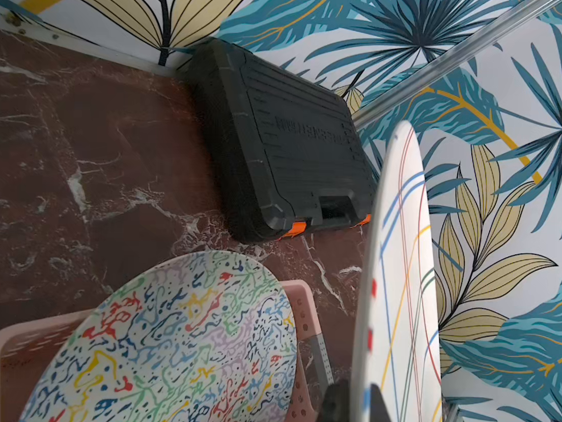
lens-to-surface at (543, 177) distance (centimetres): 63.6
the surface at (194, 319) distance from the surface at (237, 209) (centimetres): 17.4
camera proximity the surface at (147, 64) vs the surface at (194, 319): surface at (194, 319)
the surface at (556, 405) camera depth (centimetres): 64.5
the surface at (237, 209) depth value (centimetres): 47.6
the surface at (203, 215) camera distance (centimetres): 47.7
